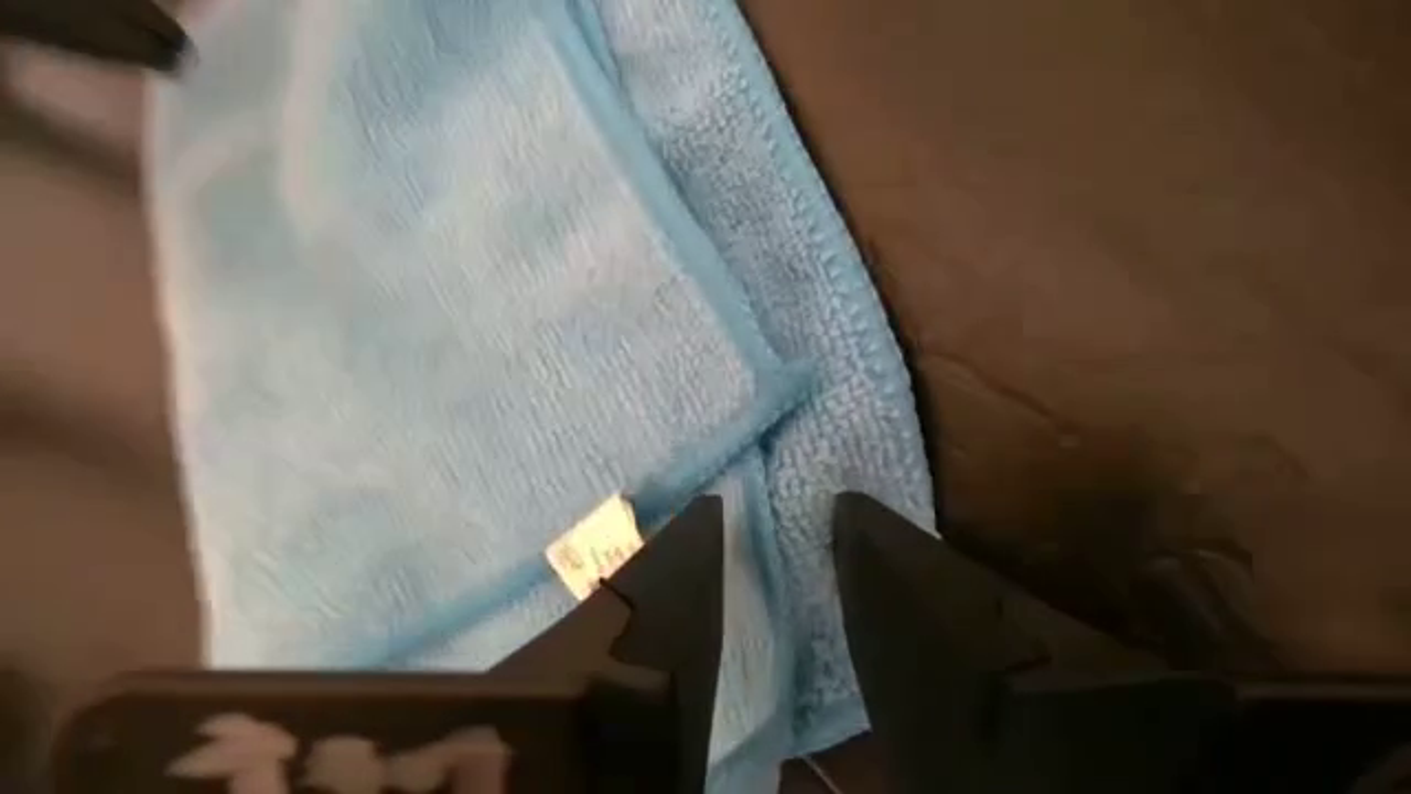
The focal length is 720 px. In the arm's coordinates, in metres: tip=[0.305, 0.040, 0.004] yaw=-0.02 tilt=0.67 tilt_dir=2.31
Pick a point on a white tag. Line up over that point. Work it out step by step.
White tag: at (591, 548)
Going straight down, the gripper lands at: (801, 519)
Offset right in the image ~ -0.040 m
Offset up in the image ~ -0.007 m
Image right, in the arm's axes = (cos(yaw), sin(yaw)) = (cos(-0.02), sin(-0.02)) = (1.000, -0.020)
Image up, in the arm's axes = (-sin(yaw), cos(yaw)) = (0.020, 1.000)
Move = offset right * image right + offset up * image up = -0.040 * (1.000, -0.020) + (-0.007) * (0.020, 1.000) = (-0.040, -0.006) m
Goal = tip + move = (0.305, 0.040) + (-0.040, -0.006) = (0.265, 0.034) m
Length of the move = sqrt((-0.040)**2 + (-0.006)**2) = 0.040 m
Lined up to begin with (within 0.02 m)? 0.040 >= 0.02, so no
